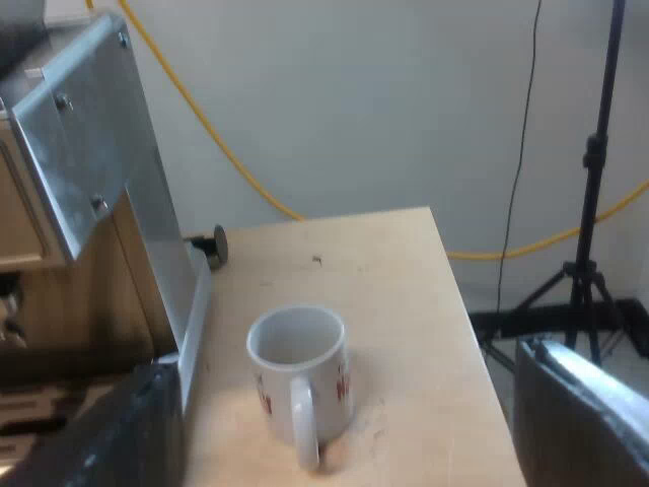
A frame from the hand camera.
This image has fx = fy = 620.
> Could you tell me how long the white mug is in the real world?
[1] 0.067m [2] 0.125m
2
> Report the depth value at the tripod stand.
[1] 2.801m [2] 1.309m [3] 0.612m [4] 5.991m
2
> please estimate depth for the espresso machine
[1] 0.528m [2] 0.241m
1
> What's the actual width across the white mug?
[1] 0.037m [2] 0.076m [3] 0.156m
2
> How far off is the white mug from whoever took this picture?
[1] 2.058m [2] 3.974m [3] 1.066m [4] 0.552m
4
